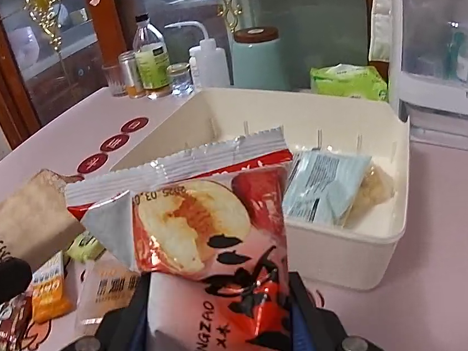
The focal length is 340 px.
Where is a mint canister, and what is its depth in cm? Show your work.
Position in the image: (258, 57)
Edge pixels: (231, 60), (281, 58)
Apparent span = sqrt((281 - 231)^2 + (60 - 58)^2) = 50 px
Real span: about 9.2 cm
Depth = focal length * real span / apparent span = 340 * 9.2 / 50 = 62.6 cm
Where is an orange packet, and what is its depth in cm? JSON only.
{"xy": [47, 293], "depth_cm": 33.0}
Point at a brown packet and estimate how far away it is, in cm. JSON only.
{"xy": [8, 232], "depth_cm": 13.4}
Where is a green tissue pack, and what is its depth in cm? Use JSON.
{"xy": [346, 80], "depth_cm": 51.9}
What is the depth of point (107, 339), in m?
0.079
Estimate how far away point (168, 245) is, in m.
0.101
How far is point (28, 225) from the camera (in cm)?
13.7
